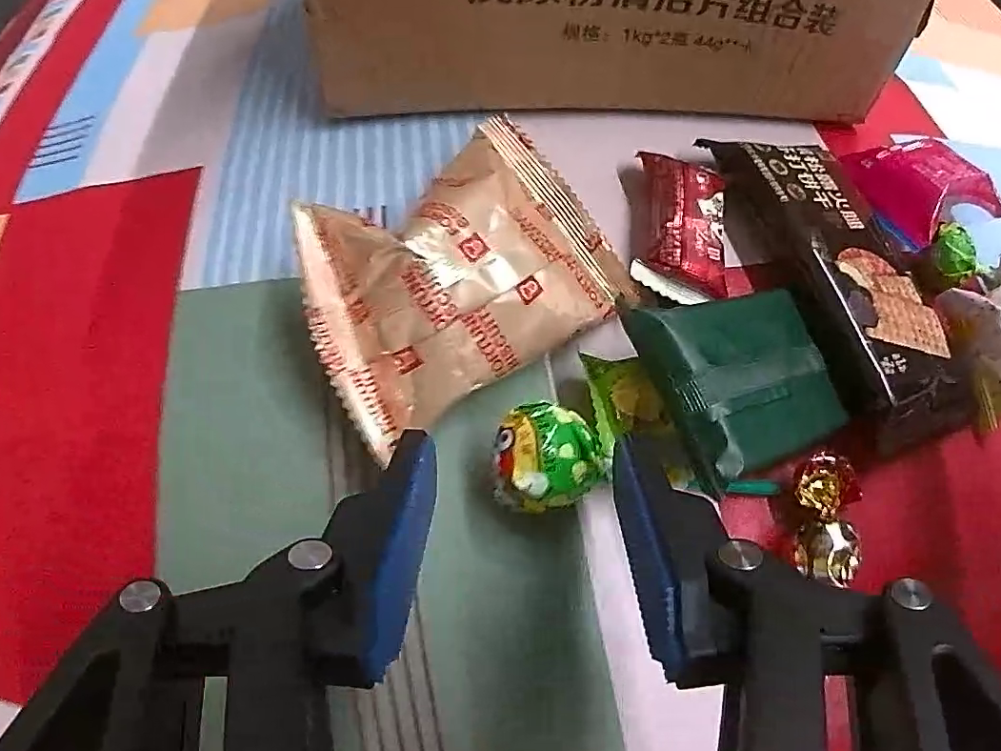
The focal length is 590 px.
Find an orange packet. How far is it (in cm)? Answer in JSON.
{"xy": [495, 266], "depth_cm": 13.7}
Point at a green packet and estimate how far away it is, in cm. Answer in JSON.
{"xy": [739, 374], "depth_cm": 13.6}
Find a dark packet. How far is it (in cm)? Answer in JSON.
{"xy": [882, 339], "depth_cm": 14.5}
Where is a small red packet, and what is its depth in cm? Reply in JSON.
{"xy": [681, 266], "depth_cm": 16.1}
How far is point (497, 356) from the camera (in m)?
0.136
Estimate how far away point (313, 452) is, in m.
0.140
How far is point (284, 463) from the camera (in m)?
0.138
